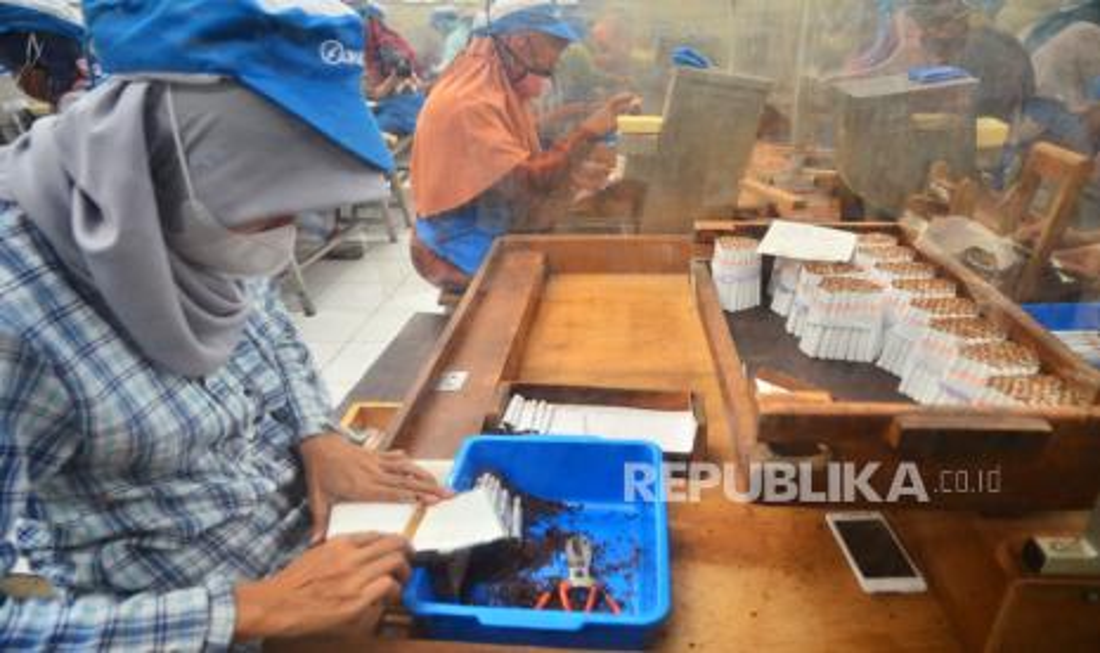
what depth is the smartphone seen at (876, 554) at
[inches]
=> 34.7 inches
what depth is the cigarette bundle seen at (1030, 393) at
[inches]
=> 33.5 inches
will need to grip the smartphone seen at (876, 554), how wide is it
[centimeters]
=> 5.9 centimeters
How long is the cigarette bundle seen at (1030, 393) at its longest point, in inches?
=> 4.3 inches
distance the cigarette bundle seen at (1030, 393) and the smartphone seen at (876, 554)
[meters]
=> 0.228 meters
